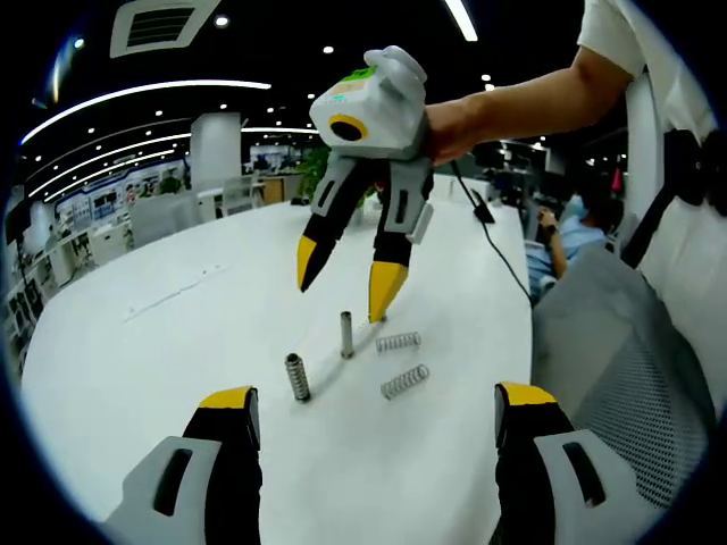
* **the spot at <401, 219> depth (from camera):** 17.1 cm
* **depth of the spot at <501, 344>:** 28.2 cm
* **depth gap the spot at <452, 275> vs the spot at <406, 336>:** 17.0 cm
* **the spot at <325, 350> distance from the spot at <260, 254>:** 36.8 cm
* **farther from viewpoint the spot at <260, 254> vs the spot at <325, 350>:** the spot at <260, 254>
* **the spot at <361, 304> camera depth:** 36.5 cm
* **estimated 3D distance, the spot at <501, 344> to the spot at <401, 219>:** 23.0 cm
